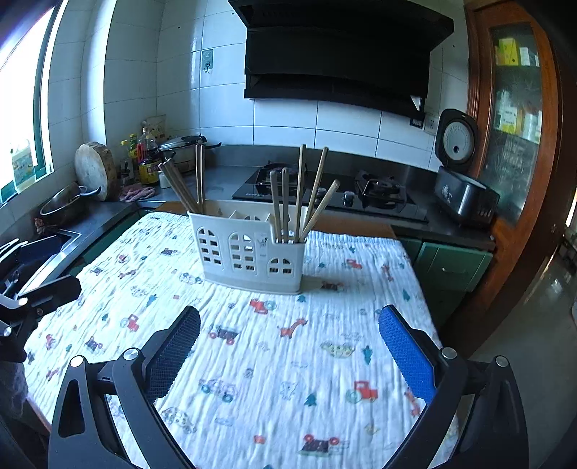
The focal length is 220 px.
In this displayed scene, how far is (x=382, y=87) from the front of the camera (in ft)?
2.54

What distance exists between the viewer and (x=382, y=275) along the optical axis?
1.460ft

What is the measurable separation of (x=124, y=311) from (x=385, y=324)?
0.42 m

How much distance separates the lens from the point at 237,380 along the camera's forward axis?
0.25 meters

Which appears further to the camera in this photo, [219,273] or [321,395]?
[219,273]

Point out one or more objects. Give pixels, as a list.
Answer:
- pan (67,206)
- bright window (22,108)
- steel sink (50,265)

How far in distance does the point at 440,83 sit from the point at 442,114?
0.27 metres

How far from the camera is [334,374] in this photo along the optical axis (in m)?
0.26

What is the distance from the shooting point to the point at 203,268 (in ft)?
1.31

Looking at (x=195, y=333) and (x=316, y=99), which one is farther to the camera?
(x=316, y=99)

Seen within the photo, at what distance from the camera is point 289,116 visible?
1010 mm

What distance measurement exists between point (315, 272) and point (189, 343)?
14.61 inches

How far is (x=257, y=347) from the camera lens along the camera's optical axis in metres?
0.30

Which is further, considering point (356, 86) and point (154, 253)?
point (356, 86)

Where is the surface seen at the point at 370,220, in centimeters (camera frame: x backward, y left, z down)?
(-70.6, -27.7, -8.3)

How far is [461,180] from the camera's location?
677mm

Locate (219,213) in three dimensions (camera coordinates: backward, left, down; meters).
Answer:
(-0.389, 0.123, -0.058)

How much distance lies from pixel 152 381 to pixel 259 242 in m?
0.28
